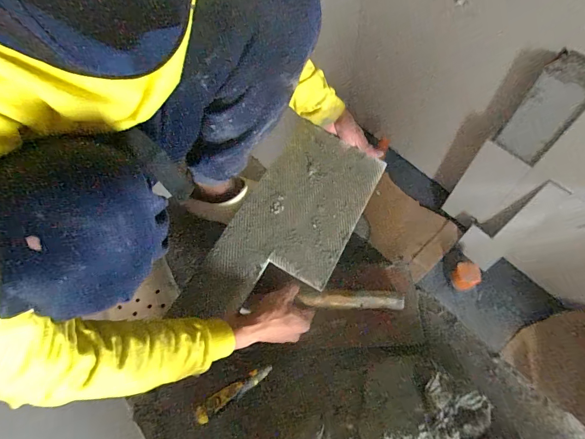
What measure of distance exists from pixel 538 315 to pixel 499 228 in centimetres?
40.4

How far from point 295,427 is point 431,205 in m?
1.624

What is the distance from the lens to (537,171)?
54.55 inches

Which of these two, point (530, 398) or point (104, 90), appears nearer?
point (104, 90)

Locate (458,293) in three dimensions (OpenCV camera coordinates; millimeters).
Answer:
(795, 356, 1603)

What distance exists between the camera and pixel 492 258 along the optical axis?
1.594m

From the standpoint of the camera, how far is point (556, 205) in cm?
135.7

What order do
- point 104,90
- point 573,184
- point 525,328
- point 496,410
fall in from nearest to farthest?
point 104,90
point 496,410
point 573,184
point 525,328

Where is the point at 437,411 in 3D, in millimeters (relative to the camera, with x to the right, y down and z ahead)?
(201, 265, 462)

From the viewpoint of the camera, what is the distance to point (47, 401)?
304mm

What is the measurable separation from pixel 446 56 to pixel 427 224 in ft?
2.876

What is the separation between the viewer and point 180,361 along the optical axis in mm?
385

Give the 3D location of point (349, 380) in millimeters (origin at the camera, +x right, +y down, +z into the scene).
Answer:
(88, 249, 517)

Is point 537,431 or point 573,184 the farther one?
point 573,184

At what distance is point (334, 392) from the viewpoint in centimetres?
50.5

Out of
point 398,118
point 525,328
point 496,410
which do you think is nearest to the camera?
point 496,410

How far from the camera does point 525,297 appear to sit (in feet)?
4.859

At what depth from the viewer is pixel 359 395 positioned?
1.627 ft

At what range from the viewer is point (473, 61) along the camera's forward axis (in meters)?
1.631

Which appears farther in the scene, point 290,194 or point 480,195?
point 480,195

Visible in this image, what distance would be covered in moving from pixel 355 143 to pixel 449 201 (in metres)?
1.427

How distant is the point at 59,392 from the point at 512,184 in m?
1.741

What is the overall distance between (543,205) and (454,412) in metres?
1.290
